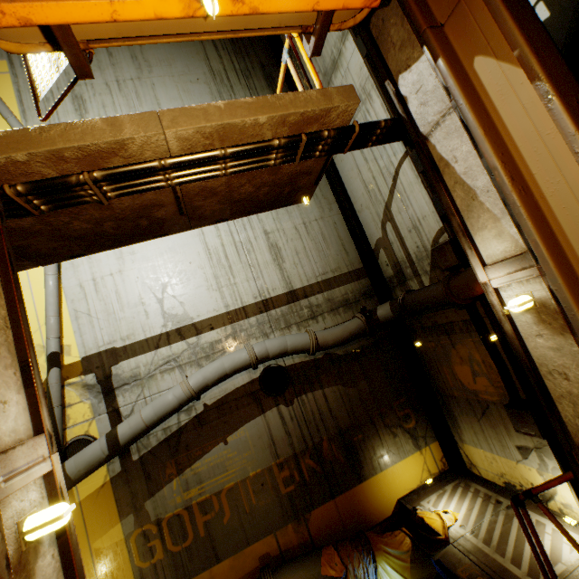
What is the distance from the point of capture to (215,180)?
3422 mm

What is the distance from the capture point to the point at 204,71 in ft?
31.6

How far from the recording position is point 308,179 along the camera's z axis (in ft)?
13.8

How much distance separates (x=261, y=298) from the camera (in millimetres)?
8227

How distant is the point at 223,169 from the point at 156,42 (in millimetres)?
1209

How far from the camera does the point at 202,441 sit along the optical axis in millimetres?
7102

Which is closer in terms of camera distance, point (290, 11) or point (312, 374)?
point (290, 11)

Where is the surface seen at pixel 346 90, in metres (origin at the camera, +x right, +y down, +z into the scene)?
(0.60, -2.07, 3.02)

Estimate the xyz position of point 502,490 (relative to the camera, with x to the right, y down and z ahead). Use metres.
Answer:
(4.90, 4.63, 6.65)

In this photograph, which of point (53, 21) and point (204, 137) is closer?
point (53, 21)

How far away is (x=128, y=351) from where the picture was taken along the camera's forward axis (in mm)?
7246

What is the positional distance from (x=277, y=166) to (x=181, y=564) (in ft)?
27.9

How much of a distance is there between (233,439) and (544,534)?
641 cm

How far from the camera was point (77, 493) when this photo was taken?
639 cm

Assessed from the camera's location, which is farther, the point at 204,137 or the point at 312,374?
the point at 312,374

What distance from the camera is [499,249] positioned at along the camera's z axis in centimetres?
246

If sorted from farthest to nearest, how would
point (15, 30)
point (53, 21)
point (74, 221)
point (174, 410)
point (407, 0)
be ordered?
point (174, 410) > point (74, 221) > point (407, 0) > point (15, 30) > point (53, 21)

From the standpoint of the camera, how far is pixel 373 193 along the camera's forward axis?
7926 mm

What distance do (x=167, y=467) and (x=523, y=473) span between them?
787cm

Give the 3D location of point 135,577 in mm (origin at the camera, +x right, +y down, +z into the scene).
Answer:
(-3330, 6221, 6250)

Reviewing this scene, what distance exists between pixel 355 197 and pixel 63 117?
8774 mm

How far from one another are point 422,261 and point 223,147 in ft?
18.6

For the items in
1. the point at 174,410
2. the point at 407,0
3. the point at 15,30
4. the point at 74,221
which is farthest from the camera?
the point at 174,410
